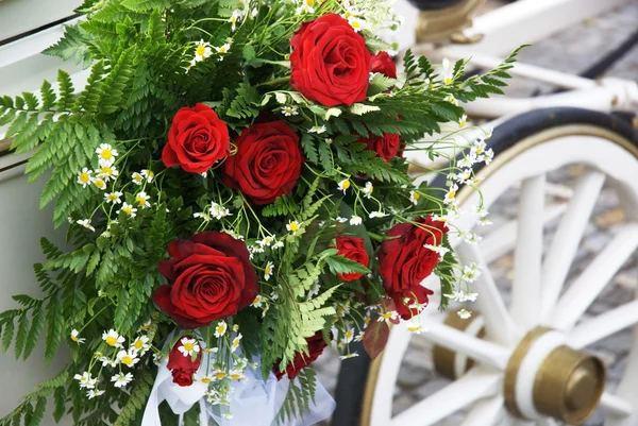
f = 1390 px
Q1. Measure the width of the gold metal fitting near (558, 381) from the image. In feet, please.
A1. 0.4 ft

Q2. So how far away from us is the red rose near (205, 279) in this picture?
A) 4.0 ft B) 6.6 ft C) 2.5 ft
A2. A

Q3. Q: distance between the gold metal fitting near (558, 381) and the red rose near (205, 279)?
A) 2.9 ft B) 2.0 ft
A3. B

